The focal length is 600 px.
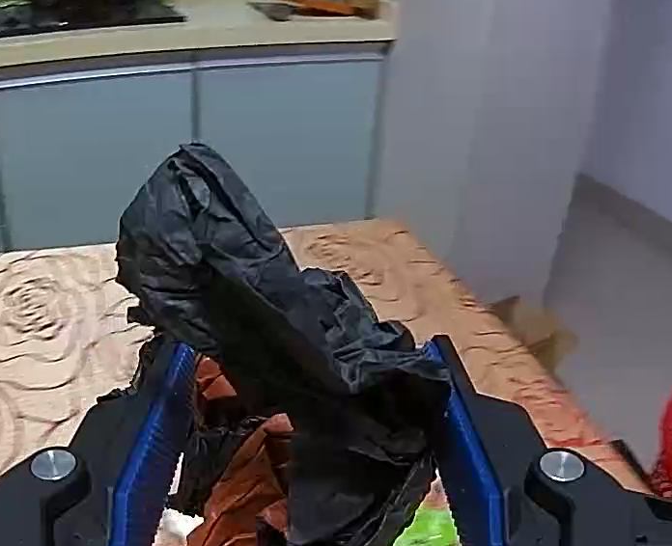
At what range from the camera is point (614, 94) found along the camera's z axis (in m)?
2.153

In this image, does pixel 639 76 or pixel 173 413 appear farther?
pixel 639 76

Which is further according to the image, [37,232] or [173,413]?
[37,232]

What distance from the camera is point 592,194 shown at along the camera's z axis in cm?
234.7

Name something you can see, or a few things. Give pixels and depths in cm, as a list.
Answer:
- crumpled black plastic bag [264, 319]: 8.9 cm

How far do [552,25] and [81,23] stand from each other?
2.679 feet

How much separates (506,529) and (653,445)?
1407 millimetres

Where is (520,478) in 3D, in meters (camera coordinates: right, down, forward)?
(0.026, 0.030, 0.079)

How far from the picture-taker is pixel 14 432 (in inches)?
12.22

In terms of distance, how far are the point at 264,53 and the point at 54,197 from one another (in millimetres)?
445

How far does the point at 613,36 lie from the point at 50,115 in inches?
82.83

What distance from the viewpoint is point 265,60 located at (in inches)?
39.07

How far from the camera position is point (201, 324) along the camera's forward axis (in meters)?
0.089

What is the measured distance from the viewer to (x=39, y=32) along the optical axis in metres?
0.835

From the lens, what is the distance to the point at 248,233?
0.090 m

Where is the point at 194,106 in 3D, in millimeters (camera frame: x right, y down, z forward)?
(-243, -284, 975)

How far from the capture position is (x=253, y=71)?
993 millimetres

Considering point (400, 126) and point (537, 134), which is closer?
point (537, 134)
